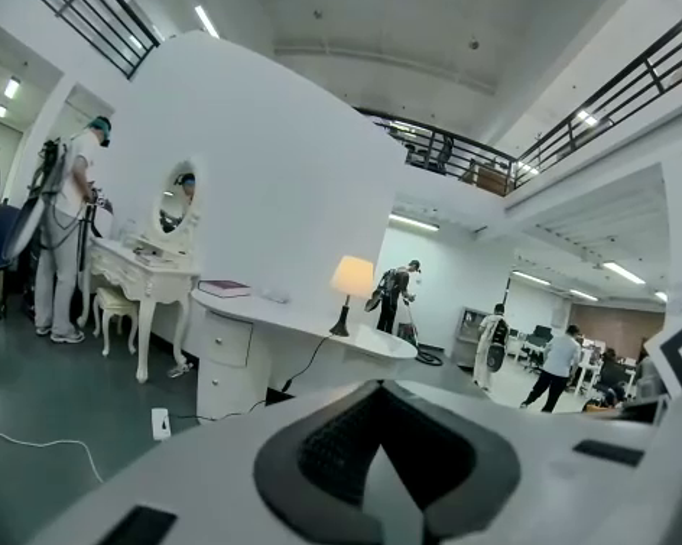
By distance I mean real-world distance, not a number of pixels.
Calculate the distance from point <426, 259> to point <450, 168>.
Looks like 176 cm.
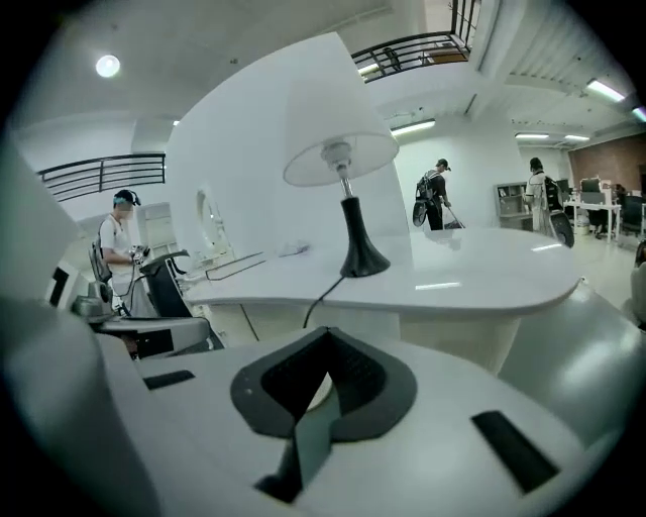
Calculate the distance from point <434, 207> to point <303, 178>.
Looks like 266 cm.
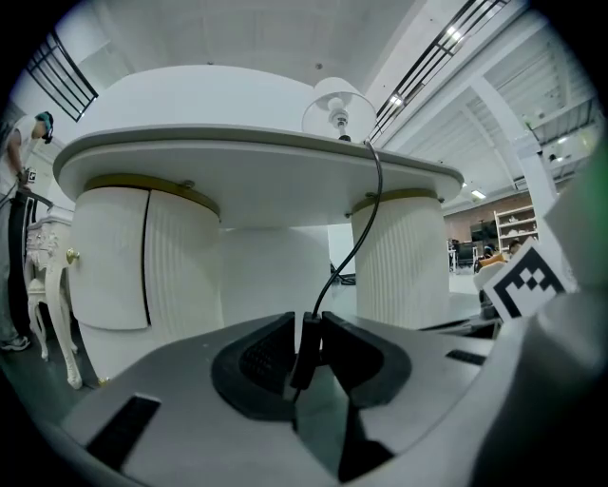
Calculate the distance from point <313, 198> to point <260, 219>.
Looks like 25 cm.
